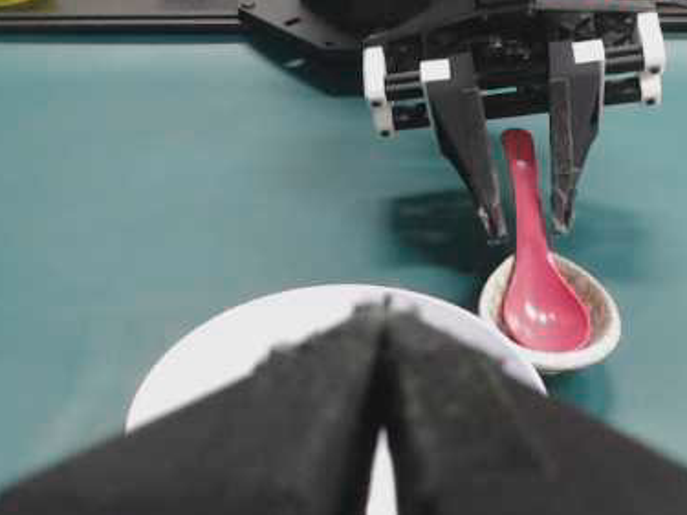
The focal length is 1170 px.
### Distance of point <592, 305> from the lens?
(A) 77.7 cm
(B) 124.3 cm
(C) 48.5 cm
C

### Is point <642, 112> more distant from the camera than 30 cm?
(A) Yes
(B) No
A

### Point <409, 411> is how far from point <396, 327>?
(A) 2.3 cm
(B) 1.1 cm
(C) 0.5 cm
A

